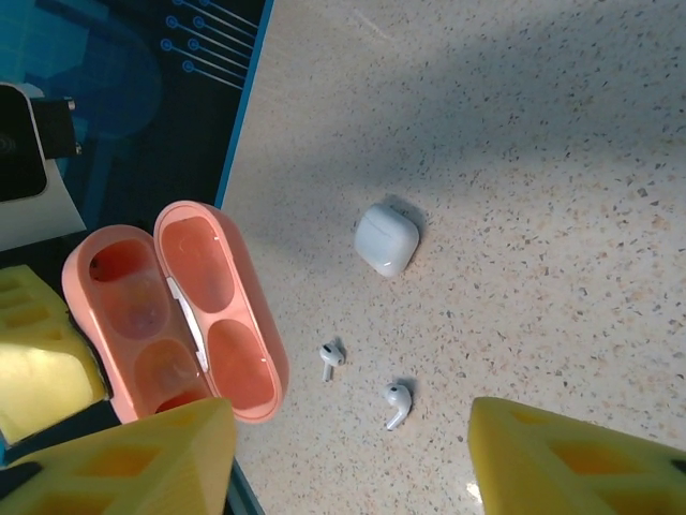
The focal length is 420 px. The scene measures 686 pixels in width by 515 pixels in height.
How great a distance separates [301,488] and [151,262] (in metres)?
0.317

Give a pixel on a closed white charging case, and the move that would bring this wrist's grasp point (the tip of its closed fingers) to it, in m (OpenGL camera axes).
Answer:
(386, 239), offset (0.029, 0.050, -0.209)

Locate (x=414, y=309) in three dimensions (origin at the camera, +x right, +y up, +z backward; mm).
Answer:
(49, -33, -294)

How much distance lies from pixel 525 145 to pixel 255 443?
38.9cm

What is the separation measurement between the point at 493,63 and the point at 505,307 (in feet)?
0.532

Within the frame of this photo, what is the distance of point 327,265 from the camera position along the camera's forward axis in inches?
15.64

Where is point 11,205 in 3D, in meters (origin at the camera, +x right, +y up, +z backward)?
(-0.129, 0.022, -0.161)

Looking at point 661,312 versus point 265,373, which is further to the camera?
point 661,312

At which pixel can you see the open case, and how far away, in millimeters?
(173, 315), 118 millimeters

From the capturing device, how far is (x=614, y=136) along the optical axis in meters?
0.205

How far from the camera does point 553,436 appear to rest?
70mm

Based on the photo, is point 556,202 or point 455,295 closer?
point 556,202

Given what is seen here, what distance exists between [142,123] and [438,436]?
0.665 m

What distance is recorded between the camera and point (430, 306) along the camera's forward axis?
28.4 centimetres

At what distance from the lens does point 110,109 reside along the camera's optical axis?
65.6 cm

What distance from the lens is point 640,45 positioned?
7.99 inches

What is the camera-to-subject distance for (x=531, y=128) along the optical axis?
24.4 cm

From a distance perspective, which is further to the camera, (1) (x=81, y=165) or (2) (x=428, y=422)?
(1) (x=81, y=165)

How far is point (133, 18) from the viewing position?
64.6 centimetres
